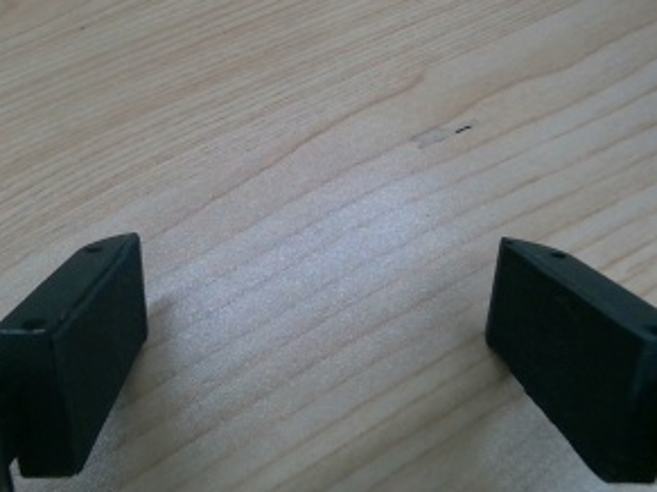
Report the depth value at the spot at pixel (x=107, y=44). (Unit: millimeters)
139 mm.
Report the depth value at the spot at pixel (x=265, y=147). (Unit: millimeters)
127 mm.
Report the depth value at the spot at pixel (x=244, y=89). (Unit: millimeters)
136 mm.
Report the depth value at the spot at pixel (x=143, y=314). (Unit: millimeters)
98 mm.
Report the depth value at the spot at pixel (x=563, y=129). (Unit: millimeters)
141 mm.
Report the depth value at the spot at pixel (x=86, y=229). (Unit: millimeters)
111 mm.
